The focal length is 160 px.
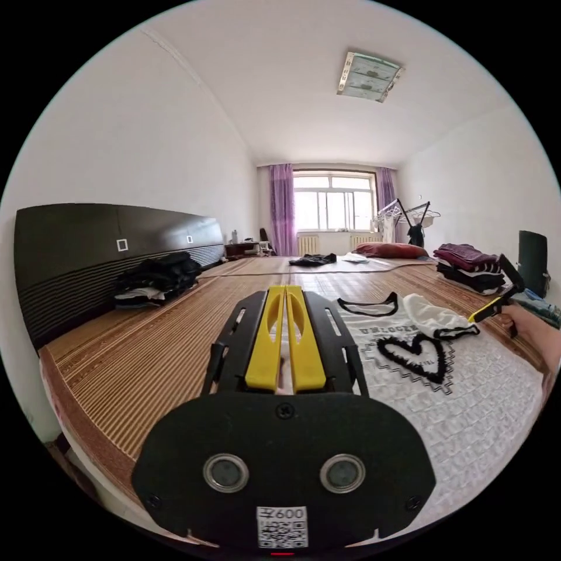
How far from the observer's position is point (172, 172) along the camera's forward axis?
1.23 meters

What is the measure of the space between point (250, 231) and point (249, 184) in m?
1.25

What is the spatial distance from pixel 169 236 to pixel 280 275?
3.479 feet

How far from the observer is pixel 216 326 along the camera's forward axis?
0.48 m

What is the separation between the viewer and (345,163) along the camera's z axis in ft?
12.57

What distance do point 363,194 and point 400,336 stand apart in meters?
5.23

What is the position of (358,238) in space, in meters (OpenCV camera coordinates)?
(2.166, -1.358, 4.343)

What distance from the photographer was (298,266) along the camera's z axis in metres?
1.33

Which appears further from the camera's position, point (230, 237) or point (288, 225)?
point (288, 225)

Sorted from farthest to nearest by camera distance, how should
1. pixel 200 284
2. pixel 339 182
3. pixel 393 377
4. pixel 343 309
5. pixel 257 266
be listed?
pixel 339 182, pixel 257 266, pixel 200 284, pixel 343 309, pixel 393 377

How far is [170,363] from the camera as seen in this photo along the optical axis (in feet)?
0.99

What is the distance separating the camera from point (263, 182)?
435.8 centimetres

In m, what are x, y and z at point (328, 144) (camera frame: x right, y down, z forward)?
(1.065, -3.339, 2.968)

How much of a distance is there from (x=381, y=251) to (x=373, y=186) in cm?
405.1

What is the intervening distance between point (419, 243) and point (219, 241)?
3441 mm

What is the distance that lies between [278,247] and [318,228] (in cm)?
132.2

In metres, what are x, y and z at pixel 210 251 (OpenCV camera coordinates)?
(-0.892, -0.421, 1.877)

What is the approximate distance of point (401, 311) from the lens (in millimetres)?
478

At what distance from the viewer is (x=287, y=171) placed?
4.18 m

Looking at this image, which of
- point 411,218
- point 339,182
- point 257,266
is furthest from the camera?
point 339,182

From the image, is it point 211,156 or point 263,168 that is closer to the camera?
point 211,156

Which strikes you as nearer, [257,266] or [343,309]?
[343,309]

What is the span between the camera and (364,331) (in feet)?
1.31
